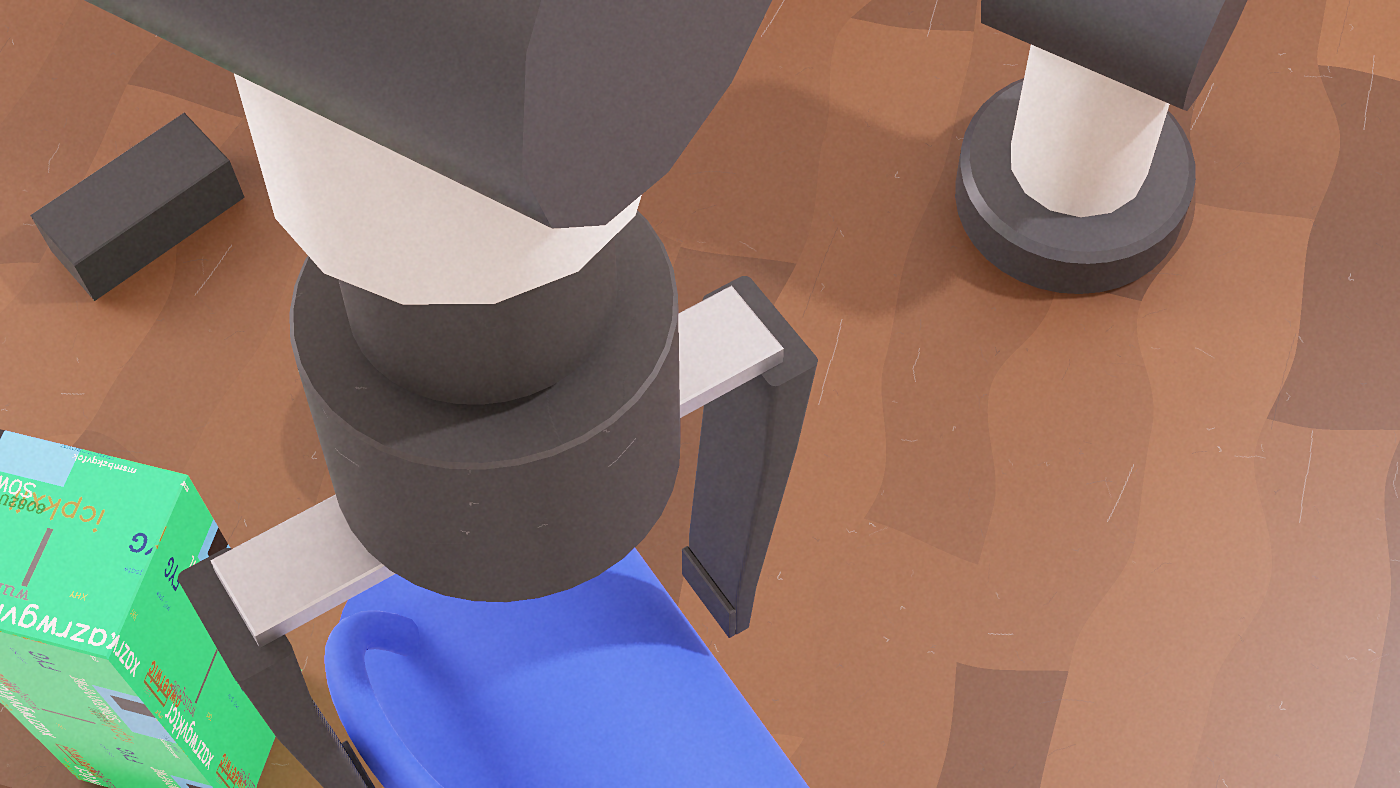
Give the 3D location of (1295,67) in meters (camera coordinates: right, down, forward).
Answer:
(0.300, -0.165, 0.995)

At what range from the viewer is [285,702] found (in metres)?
0.403

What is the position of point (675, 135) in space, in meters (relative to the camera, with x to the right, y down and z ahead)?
(-0.004, -0.038, 0.288)

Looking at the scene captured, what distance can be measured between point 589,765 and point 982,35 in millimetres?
616

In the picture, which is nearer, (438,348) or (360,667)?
(438,348)

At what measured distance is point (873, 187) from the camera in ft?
3.173

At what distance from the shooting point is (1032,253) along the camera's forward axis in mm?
911

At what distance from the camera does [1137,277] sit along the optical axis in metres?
0.932

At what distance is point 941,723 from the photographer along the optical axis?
2.752ft

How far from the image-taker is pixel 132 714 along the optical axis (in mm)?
709

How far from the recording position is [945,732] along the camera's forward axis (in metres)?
0.837

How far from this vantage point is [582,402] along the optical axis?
35.2cm

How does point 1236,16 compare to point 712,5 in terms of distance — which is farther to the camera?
point 1236,16

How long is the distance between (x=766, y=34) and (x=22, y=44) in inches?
15.13

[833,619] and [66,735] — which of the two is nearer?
[66,735]

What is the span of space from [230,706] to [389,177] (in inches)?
21.02

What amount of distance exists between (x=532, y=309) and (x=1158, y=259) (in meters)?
0.652
